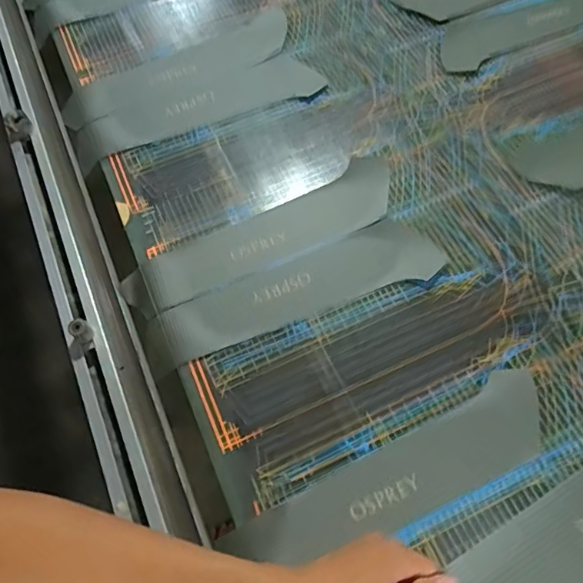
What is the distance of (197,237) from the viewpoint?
0.788 m

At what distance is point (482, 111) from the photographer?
0.894m

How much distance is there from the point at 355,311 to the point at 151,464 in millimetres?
339

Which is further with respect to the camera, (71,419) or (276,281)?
(71,419)

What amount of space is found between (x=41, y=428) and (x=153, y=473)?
84.9cm

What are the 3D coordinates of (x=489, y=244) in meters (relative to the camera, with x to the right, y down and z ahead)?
(0.300, -0.072, 0.767)

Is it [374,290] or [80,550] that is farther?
[374,290]

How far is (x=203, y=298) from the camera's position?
73.6 cm

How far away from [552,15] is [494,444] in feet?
2.816

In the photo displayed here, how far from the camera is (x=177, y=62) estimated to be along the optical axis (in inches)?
38.24

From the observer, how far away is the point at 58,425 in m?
1.325

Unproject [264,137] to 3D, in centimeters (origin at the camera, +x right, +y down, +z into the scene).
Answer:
(-4.6, -26.6, 87.6)

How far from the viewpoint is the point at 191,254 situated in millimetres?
772

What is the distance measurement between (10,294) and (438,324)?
4.532 ft

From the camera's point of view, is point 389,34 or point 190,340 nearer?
point 190,340

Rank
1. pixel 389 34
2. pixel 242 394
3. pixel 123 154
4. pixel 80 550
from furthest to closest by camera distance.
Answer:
pixel 389 34 → pixel 123 154 → pixel 242 394 → pixel 80 550

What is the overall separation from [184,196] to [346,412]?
41.7 cm

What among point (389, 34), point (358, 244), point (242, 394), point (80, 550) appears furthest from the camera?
point (389, 34)

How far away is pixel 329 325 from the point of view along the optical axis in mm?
711

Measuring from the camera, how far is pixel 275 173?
32.89 inches

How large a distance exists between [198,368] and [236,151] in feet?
1.263

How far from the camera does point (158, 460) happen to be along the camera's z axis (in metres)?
0.644

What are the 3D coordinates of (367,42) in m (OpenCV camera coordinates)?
(0.146, -0.480, 0.978)
